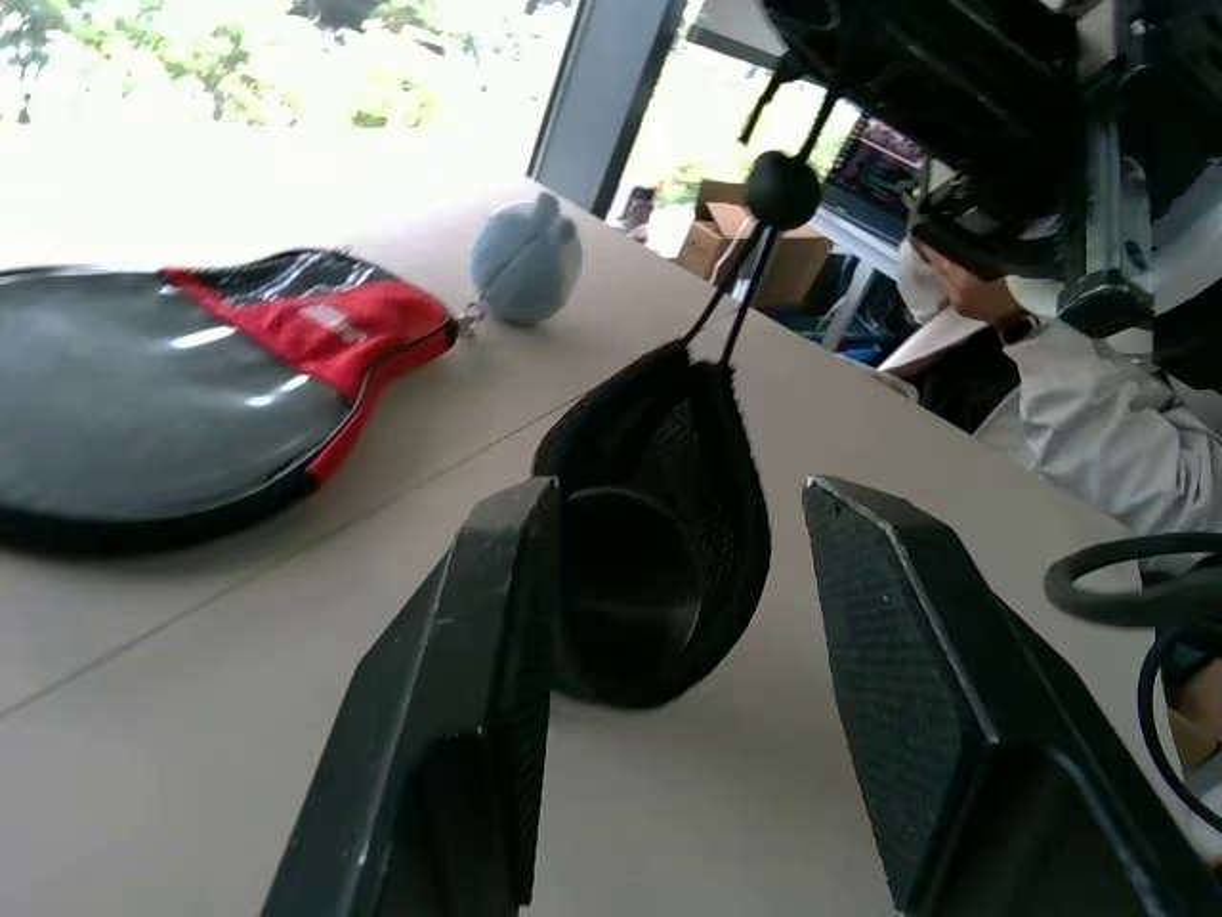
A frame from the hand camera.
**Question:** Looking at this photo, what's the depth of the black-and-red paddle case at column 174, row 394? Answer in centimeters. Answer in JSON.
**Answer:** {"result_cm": 32.2}

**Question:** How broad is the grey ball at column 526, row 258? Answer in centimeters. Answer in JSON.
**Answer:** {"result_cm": 7.7}

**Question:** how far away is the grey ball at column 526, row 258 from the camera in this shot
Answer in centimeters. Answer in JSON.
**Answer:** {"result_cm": 47.1}

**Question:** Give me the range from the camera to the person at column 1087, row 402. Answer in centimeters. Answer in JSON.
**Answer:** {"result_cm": 73.6}

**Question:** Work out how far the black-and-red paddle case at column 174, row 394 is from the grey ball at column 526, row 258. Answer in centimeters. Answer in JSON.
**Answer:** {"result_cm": 22.4}

